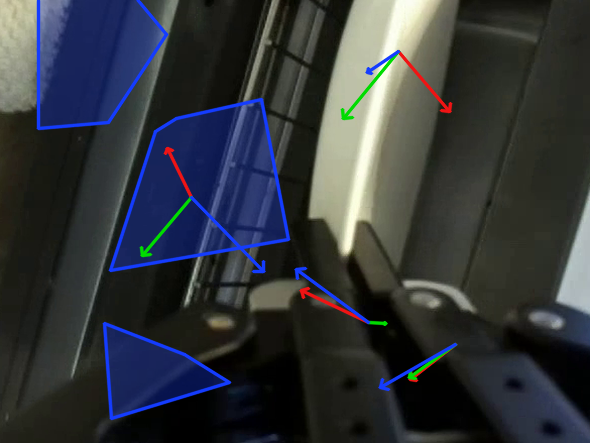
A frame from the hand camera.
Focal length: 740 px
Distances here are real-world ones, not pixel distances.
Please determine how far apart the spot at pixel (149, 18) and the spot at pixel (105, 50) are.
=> 22 millimeters
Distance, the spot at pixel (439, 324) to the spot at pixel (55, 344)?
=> 219 millimeters
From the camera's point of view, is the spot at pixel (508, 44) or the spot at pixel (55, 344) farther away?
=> the spot at pixel (508, 44)
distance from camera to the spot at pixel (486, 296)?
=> 247 millimeters
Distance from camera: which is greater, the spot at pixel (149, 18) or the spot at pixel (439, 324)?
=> the spot at pixel (149, 18)
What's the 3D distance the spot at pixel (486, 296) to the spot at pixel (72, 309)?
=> 161 millimeters
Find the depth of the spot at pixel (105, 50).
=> 286 millimeters
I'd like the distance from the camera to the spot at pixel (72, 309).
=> 300 millimeters
